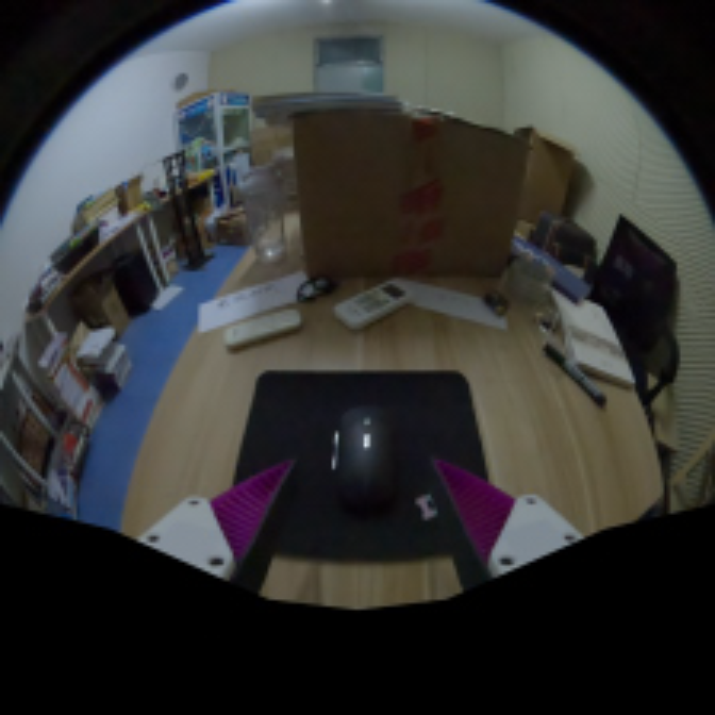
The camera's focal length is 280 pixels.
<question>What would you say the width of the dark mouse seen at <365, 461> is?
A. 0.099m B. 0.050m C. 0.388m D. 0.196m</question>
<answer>B</answer>
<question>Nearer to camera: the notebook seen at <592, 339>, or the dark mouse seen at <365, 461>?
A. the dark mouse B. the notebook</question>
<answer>A</answer>
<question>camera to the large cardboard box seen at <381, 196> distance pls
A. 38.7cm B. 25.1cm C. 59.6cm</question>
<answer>A</answer>
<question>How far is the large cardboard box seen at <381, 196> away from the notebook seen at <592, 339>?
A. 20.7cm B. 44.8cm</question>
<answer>B</answer>
